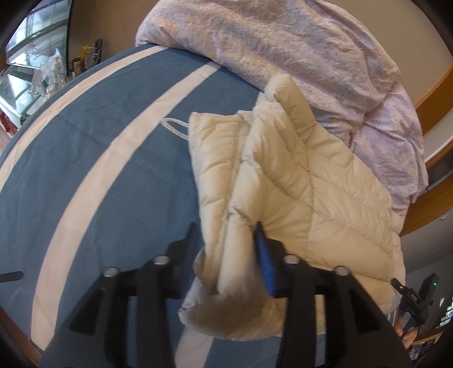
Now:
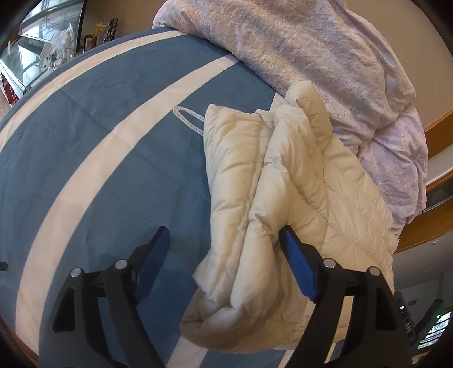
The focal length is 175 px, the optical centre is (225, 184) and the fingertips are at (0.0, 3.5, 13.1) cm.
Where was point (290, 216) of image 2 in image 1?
[265, 209]
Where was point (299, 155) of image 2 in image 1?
[273, 150]
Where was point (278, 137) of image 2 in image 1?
[252, 135]
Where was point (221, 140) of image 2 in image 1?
[202, 144]
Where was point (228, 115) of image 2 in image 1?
[207, 120]
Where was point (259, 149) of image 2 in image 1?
[237, 147]
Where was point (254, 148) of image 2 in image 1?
[231, 147]
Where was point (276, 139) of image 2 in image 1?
[250, 137]
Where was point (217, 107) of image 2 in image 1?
[198, 114]
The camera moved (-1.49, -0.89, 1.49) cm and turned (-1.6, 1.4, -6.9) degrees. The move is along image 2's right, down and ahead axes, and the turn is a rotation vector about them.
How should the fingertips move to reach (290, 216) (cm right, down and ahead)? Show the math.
Same point in image 1: (265, 209)
Lens distortion: too large to triangulate
Estimated depth ≈ 13.5 cm
Right of the camera ≈ 5.3 cm
Down from the camera ≈ 2.7 cm
Offset = (right, down, depth) - fingertips = (5.3, 2.7, 13.5) - (0.0, 3.5, 13.1) = (5.3, -0.8, 0.4) cm
Between the fingers? no
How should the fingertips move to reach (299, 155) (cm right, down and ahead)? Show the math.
Same point in image 1: (273, 150)
Lens distortion: too large to triangulate
Estimated depth ≈ 13.9 cm
Right of the camera ≈ 6.3 cm
Down from the camera ≈ -2.5 cm
Offset = (right, down, depth) - fingertips = (6.3, -2.5, 13.9) - (0.0, 3.5, 13.1) = (6.3, -6.0, 0.8) cm
Between the fingers? no
